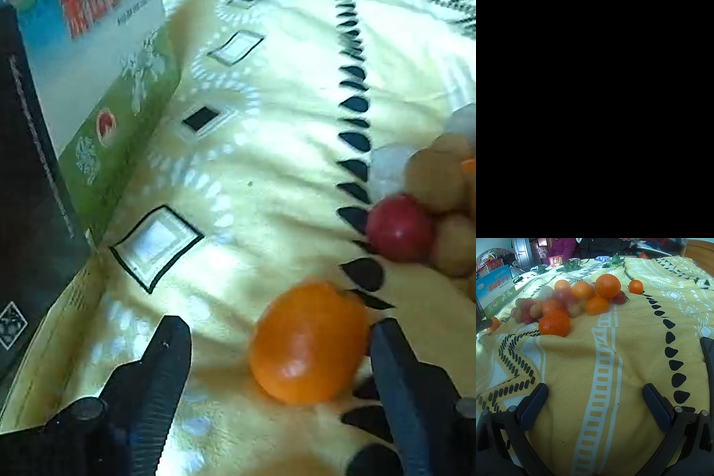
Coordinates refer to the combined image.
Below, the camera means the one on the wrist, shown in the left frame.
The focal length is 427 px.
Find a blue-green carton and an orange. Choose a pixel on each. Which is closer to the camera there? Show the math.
Blue-green carton: at (93, 36), depth ~ 17.7 cm
Orange: at (311, 344), depth ~ 11.6 cm
Comparison: 11.6 < 17.7
Closer to the camera: orange
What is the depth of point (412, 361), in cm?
9.2
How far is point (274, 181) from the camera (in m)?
0.195
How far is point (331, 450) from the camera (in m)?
0.111
